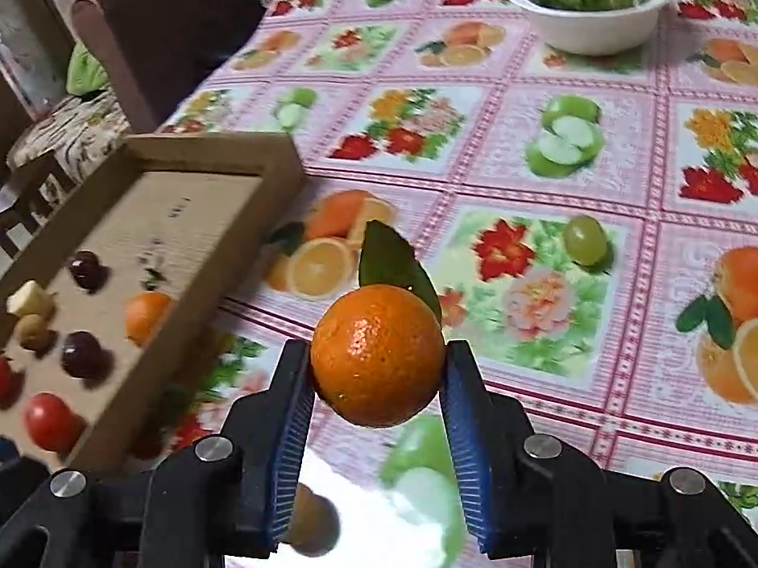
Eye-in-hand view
Query: On screen, must the red tomato @ (53, 426) move down or up to reach the green leaf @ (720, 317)?
Result: up
Query: In the frame, is the green leaf to the right or to the left of the orange fruit @ (375, 346)?
Result: right
Query: Tell me: right or left, which way does the red tomato @ (53, 426) have to move to be centred across the width of the photo?
Result: right
Query: Hey, quick question: would the orange fruit @ (375, 346) be too wide for the gripper if the fingers open to 0.08 m?
Result: nope
Query: in terms of distance from the camera, is the orange fruit @ (375, 346) farther or closer than the red tomato @ (53, 426)?
Result: closer
Query: Tell me whether the orange fruit @ (375, 346) has to head closer to the camera or farther from the camera to reach the green leaf.
Result: farther
